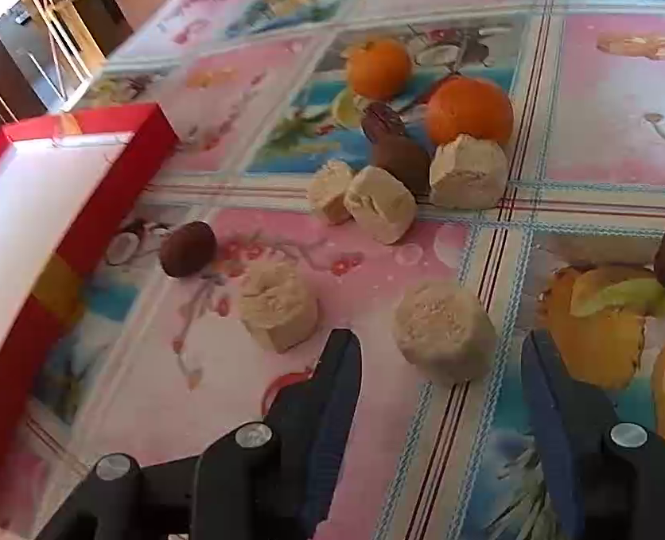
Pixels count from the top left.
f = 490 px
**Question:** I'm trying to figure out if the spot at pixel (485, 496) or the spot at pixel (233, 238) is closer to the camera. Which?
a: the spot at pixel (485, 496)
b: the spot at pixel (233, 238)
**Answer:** a

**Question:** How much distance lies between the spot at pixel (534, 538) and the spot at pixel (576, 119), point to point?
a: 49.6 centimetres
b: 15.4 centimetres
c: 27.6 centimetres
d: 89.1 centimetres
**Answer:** b

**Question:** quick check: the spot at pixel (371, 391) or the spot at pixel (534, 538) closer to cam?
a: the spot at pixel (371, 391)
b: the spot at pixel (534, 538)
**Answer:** b

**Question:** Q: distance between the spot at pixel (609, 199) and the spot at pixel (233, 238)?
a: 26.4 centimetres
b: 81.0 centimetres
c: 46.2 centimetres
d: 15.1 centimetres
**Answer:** d

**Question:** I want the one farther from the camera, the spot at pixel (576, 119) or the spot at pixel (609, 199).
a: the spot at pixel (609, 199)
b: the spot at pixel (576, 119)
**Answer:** b

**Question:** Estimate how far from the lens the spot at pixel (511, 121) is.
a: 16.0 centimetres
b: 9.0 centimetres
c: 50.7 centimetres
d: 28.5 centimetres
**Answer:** a

